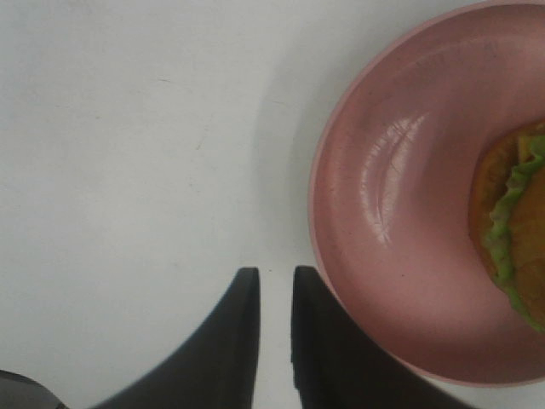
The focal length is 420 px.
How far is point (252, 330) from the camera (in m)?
0.100
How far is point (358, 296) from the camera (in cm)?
25.7
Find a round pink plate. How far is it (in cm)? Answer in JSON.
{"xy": [399, 197], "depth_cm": 25.6}
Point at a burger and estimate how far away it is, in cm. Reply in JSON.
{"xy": [519, 221], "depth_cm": 19.3}
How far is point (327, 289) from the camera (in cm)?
10.3
